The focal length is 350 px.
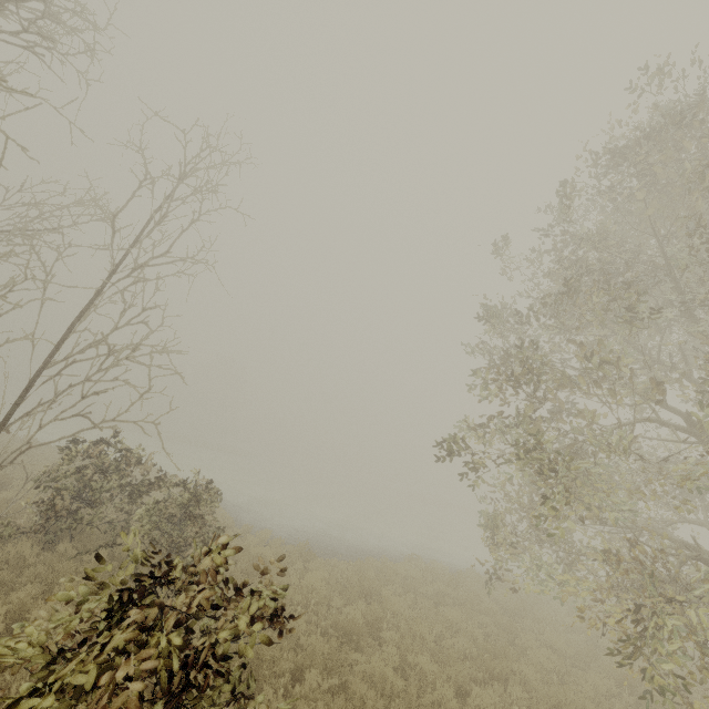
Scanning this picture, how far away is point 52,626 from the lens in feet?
6.70

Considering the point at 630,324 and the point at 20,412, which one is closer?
the point at 630,324

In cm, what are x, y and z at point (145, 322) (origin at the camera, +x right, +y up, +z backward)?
(-475, 72, -806)

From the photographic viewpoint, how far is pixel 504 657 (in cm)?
788

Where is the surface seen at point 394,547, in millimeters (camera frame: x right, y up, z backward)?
(2155, -10301, -18891)

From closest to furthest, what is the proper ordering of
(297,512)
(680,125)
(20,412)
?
1. (680,125)
2. (297,512)
3. (20,412)

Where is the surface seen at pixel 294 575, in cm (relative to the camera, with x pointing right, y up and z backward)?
(-168, -617, -989)

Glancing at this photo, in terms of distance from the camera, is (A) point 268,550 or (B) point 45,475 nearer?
(B) point 45,475

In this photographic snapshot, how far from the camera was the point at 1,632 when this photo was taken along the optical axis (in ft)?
16.2

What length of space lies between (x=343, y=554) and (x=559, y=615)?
321 inches

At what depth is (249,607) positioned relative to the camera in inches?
107

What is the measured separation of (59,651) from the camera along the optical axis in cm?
224

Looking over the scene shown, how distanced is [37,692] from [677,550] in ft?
25.8

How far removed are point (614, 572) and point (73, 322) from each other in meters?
11.2

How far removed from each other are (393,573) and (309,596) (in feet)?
15.6

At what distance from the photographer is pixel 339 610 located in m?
8.70

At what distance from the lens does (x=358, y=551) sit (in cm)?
1614

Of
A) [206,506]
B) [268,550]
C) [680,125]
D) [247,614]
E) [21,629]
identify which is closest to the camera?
[247,614]

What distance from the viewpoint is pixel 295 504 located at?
25469 millimetres

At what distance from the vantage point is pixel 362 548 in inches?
661

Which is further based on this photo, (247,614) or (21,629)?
(21,629)
